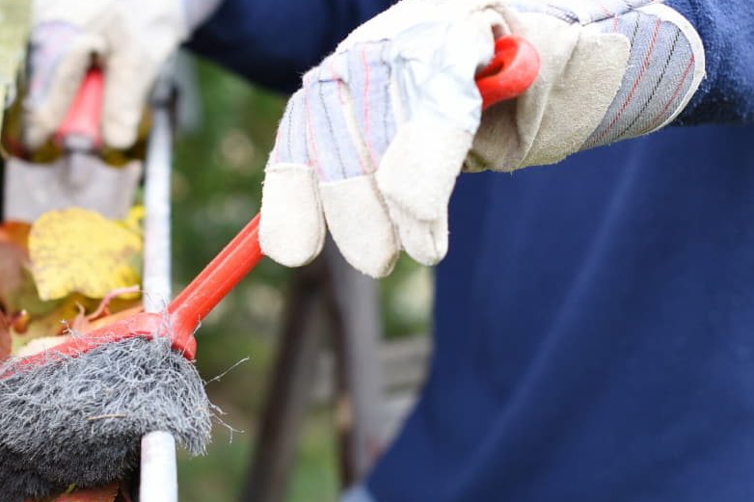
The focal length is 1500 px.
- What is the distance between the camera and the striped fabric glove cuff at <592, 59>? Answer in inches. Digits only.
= 25.7
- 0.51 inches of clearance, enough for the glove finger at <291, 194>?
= no
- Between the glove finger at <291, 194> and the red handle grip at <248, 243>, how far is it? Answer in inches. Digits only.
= 1.8
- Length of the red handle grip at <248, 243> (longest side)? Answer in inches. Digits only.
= 8.4
